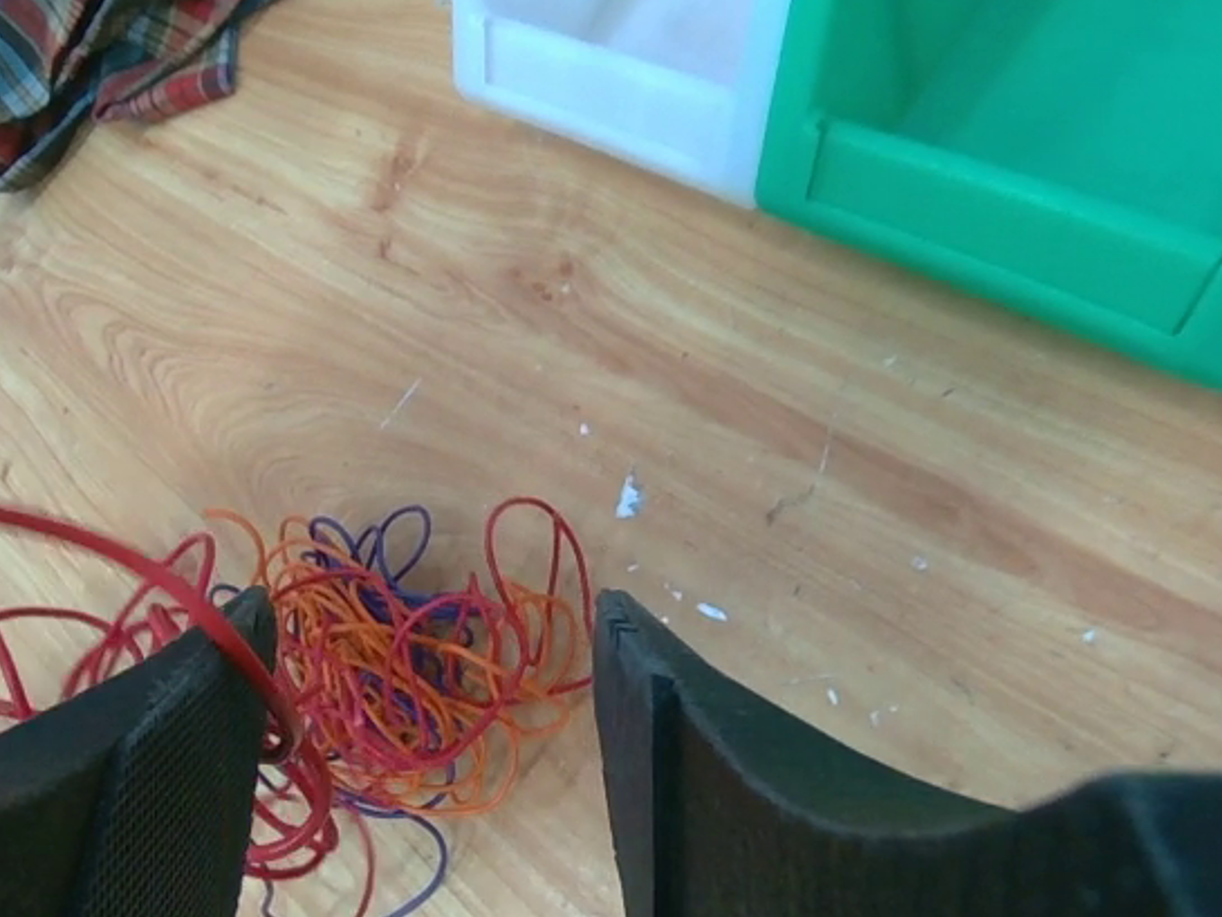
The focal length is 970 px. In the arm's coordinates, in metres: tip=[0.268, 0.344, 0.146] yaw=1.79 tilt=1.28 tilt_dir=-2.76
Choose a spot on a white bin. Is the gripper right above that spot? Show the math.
White bin: pixel (559, 52)
Where the gripper would land: (680, 723)
Gap right in the image ≈ -0.008 m
Gap up in the image ≈ 0.193 m
Image right, in the arm's axes = (cos(yaw), sin(yaw)) = (cos(1.79), sin(1.79)) = (-0.217, 0.976)
Image up, in the arm's axes = (-sin(yaw), cos(yaw)) = (-0.976, -0.217)
Move = gap right × image right + gap up × image up = -0.008 × (-0.217, 0.976) + 0.193 × (-0.976, -0.217) = (-0.187, -0.050) m
New position = tip + move = (0.268, 0.344) + (-0.187, -0.050) = (0.081, 0.294) m
Distance to move = √((-0.187)² + (-0.050)²) = 0.194 m
Lined up (within 0.02 m)? 0.194 ≥ 0.02, so no
